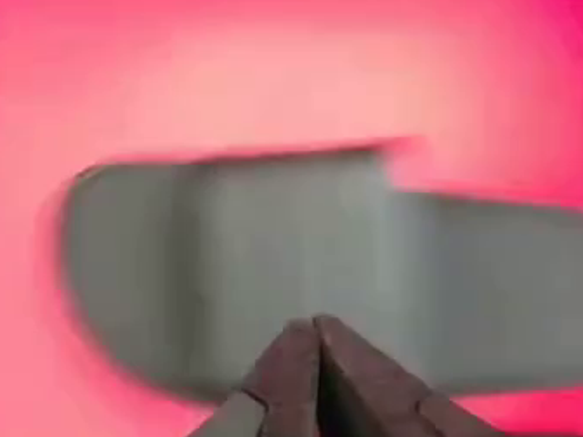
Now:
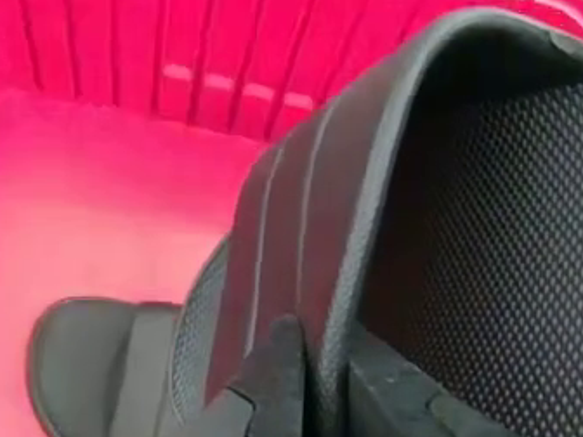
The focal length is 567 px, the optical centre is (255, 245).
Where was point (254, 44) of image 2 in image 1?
out of view
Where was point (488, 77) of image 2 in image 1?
out of view
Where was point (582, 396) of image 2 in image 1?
out of view
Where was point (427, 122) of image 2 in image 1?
out of view
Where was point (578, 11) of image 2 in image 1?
out of view
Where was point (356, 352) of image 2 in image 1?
on the gripper
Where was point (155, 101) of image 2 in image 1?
out of view
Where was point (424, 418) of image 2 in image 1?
on the gripper
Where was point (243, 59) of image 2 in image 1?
out of view
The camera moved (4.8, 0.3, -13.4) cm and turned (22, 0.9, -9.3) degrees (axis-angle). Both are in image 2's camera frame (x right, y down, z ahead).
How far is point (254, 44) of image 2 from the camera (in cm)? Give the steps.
Same point in image 1: out of view, so can't triangulate
Estimated depth ≈ 39.6 cm
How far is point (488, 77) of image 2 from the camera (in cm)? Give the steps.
Same point in image 1: out of view, so can't triangulate
Estimated depth ≈ 13.6 cm
